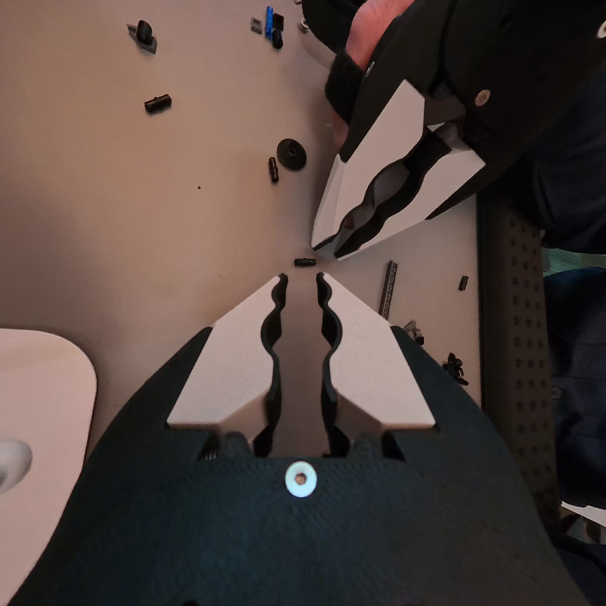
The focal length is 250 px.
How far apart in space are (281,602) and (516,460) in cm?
31.2

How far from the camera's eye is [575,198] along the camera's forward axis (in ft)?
0.888

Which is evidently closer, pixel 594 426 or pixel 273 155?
pixel 273 155

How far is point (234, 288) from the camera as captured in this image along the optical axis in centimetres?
16.8

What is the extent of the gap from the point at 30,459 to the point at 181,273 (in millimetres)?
111

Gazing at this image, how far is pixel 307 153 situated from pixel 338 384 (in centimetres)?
19.3

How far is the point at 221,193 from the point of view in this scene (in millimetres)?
171

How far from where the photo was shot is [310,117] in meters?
0.206

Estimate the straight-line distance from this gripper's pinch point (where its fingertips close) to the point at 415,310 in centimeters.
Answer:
13.5

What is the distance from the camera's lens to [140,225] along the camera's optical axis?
149mm

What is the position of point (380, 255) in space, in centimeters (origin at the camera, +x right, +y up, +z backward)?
(6.8, 4.2, -22.4)

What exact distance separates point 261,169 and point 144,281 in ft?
0.364

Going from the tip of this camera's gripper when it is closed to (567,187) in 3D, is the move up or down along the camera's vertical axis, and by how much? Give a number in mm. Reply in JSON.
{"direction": "up", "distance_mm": 105}

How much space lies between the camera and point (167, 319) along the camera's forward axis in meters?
0.150

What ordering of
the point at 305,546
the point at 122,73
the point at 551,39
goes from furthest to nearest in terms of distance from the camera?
the point at 122,73, the point at 551,39, the point at 305,546

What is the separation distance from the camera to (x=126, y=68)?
0.503 ft

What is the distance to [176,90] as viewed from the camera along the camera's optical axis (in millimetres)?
165

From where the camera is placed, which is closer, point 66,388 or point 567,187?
point 66,388

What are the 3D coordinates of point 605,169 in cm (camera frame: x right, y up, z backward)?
(29.4, 12.9, -24.7)

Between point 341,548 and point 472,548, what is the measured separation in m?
0.021

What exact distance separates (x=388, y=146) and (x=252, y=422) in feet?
0.455

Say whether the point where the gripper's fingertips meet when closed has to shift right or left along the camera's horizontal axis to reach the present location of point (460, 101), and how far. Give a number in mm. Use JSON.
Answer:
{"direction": "right", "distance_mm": 72}

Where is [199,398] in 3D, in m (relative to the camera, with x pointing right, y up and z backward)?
(-0.028, -0.026, -0.069)

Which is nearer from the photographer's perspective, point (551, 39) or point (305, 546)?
point (305, 546)

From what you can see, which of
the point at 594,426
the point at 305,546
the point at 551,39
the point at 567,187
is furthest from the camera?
the point at 594,426

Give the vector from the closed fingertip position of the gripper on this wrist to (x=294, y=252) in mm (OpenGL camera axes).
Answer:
(-6, 22, -38)

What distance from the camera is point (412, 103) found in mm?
115
